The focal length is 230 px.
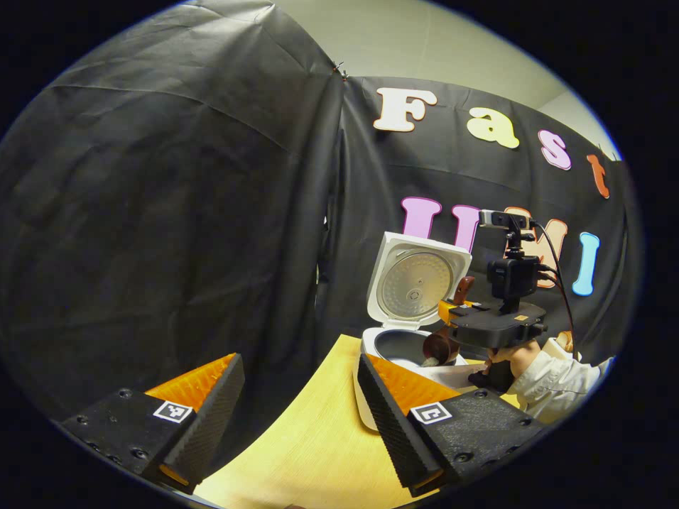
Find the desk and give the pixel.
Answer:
(311, 439)

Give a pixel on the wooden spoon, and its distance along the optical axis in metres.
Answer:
[439, 347], 0.369 metres

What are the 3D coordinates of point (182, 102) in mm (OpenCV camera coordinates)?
(-211, -257, 196)

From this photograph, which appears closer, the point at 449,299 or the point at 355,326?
the point at 449,299

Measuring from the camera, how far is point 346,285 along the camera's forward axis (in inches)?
36.16

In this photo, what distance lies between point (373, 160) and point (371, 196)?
188 mm

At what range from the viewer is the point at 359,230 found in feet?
2.960

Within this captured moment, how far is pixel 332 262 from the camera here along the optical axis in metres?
0.905

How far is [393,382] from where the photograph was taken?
0.347 ft

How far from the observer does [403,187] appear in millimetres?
883

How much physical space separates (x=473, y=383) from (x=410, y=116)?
1.091m

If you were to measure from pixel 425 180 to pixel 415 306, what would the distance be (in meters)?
0.582

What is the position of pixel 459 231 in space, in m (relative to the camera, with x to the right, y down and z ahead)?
(0.478, -0.101, 0.804)

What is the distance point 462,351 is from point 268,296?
859 millimetres

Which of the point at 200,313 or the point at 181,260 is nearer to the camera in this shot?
the point at 181,260

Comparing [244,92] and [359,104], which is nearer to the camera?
[244,92]

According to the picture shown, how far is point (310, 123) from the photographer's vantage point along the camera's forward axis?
64.8cm

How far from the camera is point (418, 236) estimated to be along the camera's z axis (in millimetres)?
887

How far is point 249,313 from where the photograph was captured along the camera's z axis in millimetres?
522
